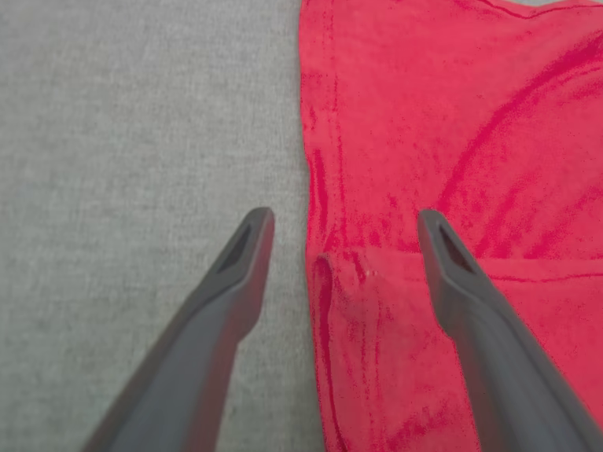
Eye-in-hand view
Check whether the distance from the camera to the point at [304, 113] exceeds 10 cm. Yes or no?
yes

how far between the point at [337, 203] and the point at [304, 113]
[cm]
approx. 5 cm

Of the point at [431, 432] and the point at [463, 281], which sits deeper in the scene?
the point at [431, 432]

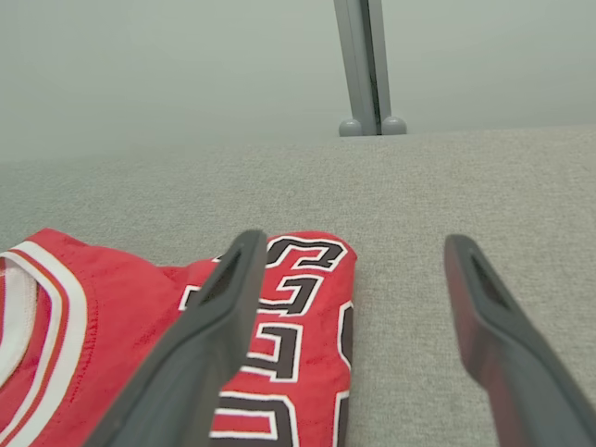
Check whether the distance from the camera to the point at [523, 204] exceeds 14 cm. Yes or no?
yes

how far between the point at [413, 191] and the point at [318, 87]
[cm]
approx. 43 cm

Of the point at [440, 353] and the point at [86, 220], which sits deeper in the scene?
the point at [86, 220]

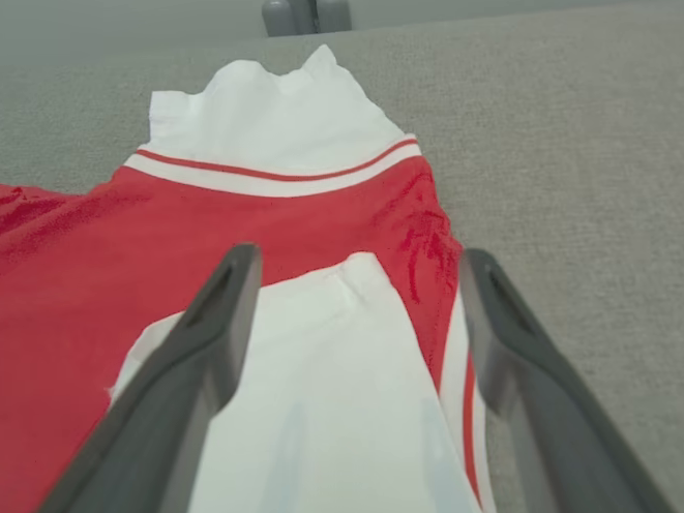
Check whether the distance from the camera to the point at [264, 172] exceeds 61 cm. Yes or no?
no

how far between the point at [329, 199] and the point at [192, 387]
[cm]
approx. 18 cm

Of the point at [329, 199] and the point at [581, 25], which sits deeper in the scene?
the point at [581, 25]

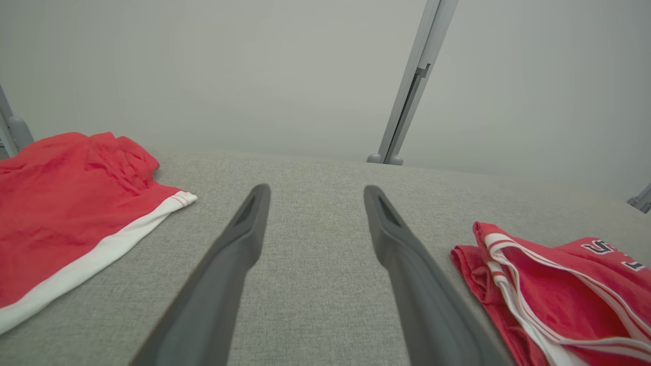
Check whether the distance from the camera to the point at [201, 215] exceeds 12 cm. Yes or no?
yes

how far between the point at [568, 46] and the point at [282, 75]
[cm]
approx. 73 cm

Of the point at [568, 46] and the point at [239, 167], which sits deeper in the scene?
the point at [568, 46]

